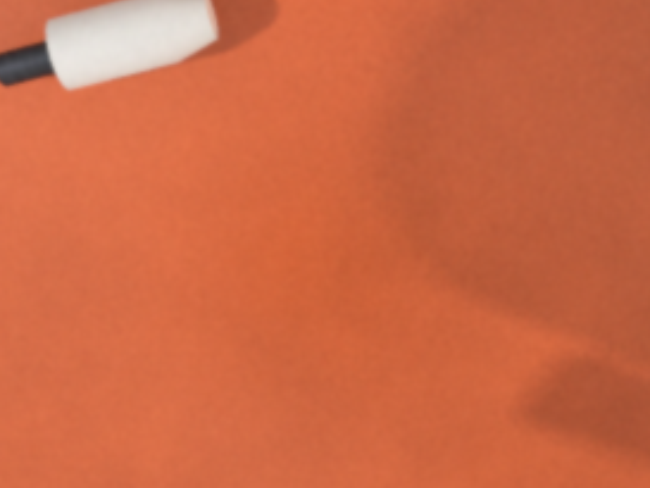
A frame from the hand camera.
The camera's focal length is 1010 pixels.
[request] is the plug @ (113,39) behind pixel (384,379) depth-wise
[reply] no
[request] How far back from the lens is pixel (444,270)?
[reply] 17.8cm
[request] how far away is pixel (241,86) from the camera in this shot
[reply] 16.7cm
[request] How far from the camera would you say pixel (386,389) is?
[reply] 18.6cm
